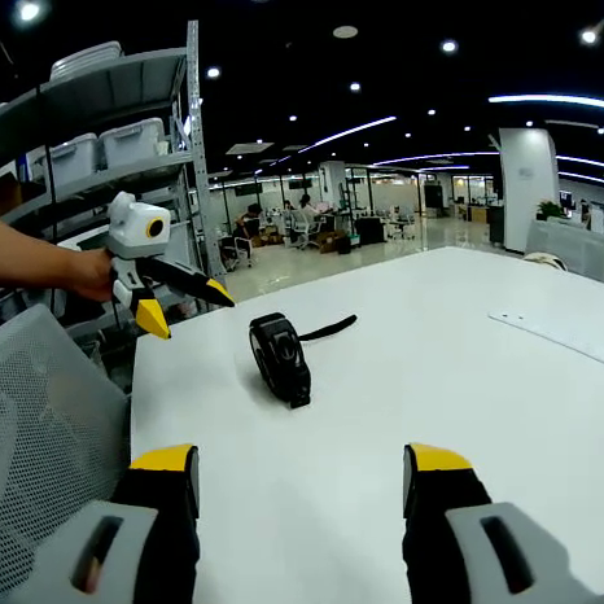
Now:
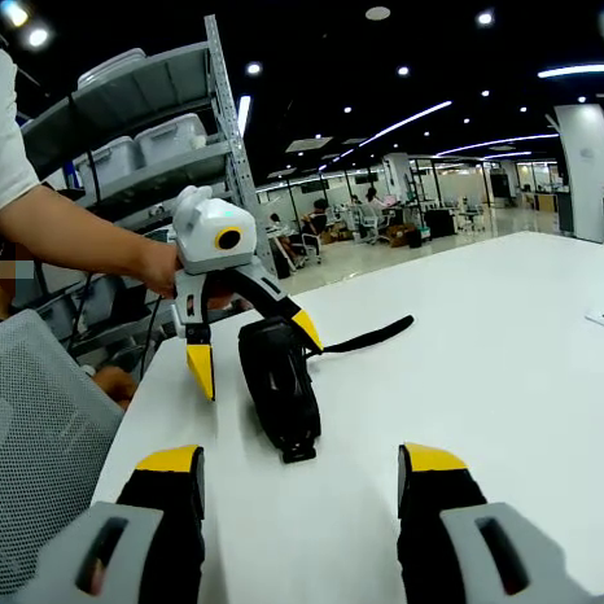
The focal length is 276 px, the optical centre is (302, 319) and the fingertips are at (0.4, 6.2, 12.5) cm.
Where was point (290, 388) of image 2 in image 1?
[294, 358]
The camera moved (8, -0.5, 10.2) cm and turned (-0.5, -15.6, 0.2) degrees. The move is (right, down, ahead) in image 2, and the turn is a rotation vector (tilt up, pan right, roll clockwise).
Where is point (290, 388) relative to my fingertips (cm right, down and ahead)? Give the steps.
Same point in image 1: (294, 358)
Lens distortion: small
With the camera's turn undone = (294, 358) rotated by (0.5, 15.6, -0.2) degrees = (371, 357)
Shift in x = 371 - 290 = 81 px
Pixels from centre = 371 - 302 = 69 px
Depth = (focal length * move right - pixels from centre * move ahead) / shift = (276 * 8 - 69 * 10.2) / 81 = (2208 - 703.8) / 81 = 1504.2 / 81 = 18.6 cm
Right of the camera = (x - centre x) * depth / focal length = (290 - 302) * 18.6 / 276 = -0.8 cm
Down from the camera = (y - centre y) * depth / focal length = (388 - 319) * 18.6 / 276 = 4.7 cm
From the fingertips = (right, down, depth) - fingertips = (-0.8, 4.7, 18.6) - (0.4, 6.2, 12.5) = (-1.2, -1.5, 6.1) cm
If I closed now, would that point be between the fingertips? no
